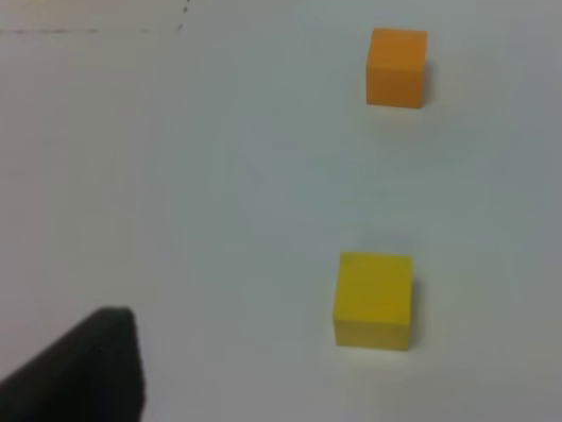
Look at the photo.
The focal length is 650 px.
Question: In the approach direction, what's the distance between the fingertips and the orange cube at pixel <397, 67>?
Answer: Approximately 0.264 m.

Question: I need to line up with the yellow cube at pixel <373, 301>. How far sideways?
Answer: 0.016 m to the right.

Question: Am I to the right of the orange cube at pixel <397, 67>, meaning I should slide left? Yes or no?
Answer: No.

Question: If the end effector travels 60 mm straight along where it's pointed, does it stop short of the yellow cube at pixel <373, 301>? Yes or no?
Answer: Yes.

